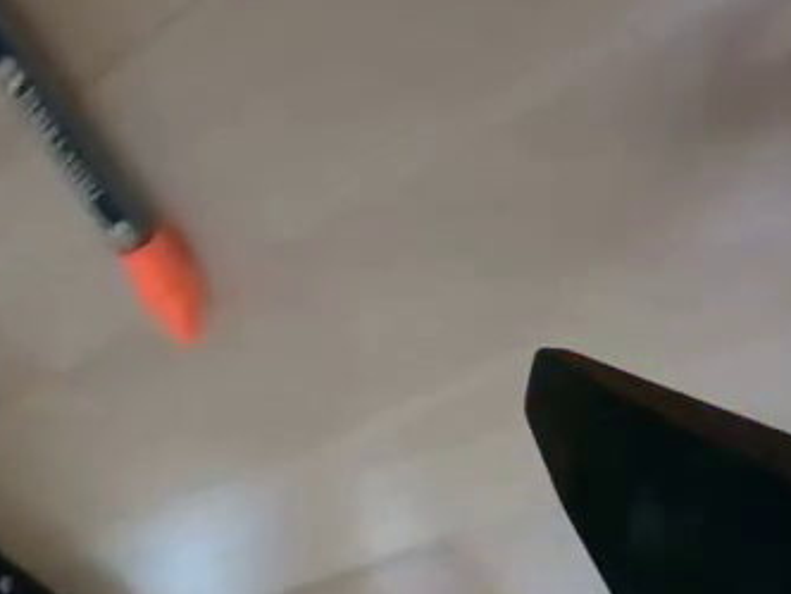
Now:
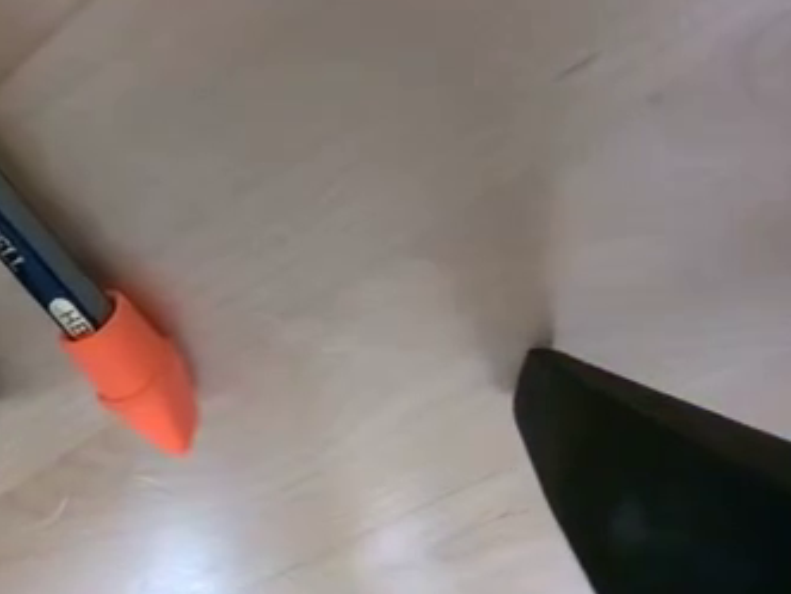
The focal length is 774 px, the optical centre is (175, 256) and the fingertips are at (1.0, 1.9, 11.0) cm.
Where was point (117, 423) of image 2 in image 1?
[145, 316]
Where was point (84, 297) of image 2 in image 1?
[137, 225]
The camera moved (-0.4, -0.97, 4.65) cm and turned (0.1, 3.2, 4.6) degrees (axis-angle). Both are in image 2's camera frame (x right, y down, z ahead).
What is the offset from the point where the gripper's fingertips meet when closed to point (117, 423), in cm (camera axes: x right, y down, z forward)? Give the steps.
Same point in image 1: (145, 316)
Lens distortion: small
Without the rotation = (145, 316) rotated by (-0.1, -3.2, -4.6) degrees = (107, 322)
Shift in y = 322 - 423 = -101 px
Pixels from centre = 322 - 256 = 66 px
Depth = (focal length × move down - pixels from centre × move ahead) / shift = (774 × (-0.97) - 66 × 4.65) / (-101) = (-750.78 - 306.9) / (-101) = -1057.68 / (-101) = 10.5 cm
Right of the camera = (x - centre x) × depth / focal length = (117 - 175) × 10.5 / 774 = -0.8 cm
Down from the camera = (y - centre y) × depth / focal length = (423 - 256) × 10.5 / 774 = 2.3 cm
Offset = (right, down, depth) - fingertips = (-0.8, 2.3, 10.5) - (1.0, 1.9, 11.0) = (-1.8, 0.4, -0.5) cm
Between the fingers? yes
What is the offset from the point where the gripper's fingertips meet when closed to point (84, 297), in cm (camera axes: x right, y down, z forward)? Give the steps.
Same point in image 1: (137, 225)
Lens distortion: small
Without the rotation = (137, 225) rotated by (-0.1, -3.2, -4.6) degrees = (91, 231)
Shift in y = 231 - 297 = -66 px
Pixels from centre = 231 - 256 = -25 px
Depth = (focal length × move down - pixels from centre × move ahead) / shift = (774 × (-0.97) - (-25) × 4.65) / (-66) = (-750.78 - (-116.25)) / (-66) = -634.53 / (-66) = 9.6 cm
Right of the camera = (x - centre x) × depth / focal length = (84 - 175) × 9.6 / 774 = -1.1 cm
Down from the camera = (y - centre y) × depth / focal length = (297 - 256) × 9.6 / 774 = 0.5 cm
Offset = (right, down, depth) - fingertips = (-1.1, 0.5, 9.6) - (1.0, 1.9, 11.0) = (-2.1, -1.4, -1.4) cm
Between the fingers? maybe
